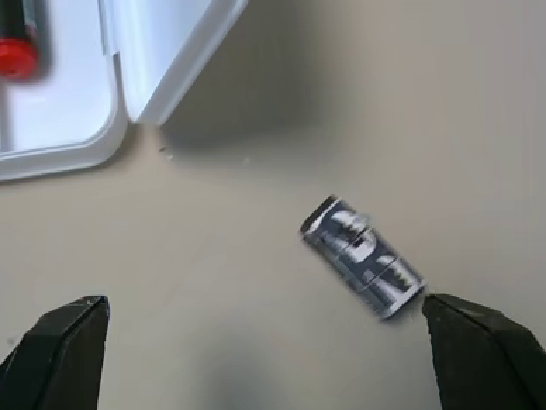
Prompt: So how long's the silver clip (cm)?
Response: 4.3 centimetres

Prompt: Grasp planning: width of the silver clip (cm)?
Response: 1.9 centimetres

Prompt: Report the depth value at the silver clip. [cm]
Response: 18.1 centimetres

